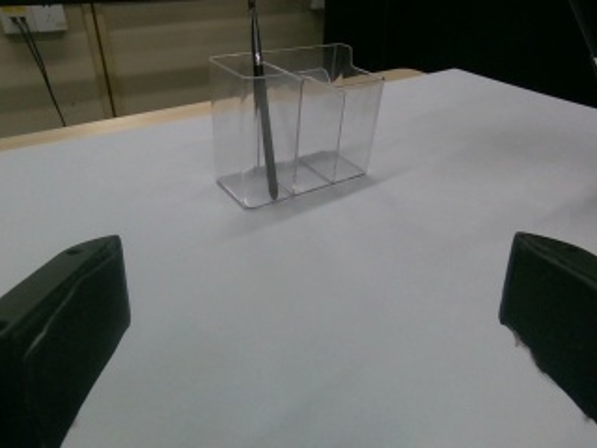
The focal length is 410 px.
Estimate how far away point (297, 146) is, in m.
0.302
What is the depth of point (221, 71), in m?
0.276
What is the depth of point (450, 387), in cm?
19.3
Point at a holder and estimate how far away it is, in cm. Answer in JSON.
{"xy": [327, 112], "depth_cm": 30.0}
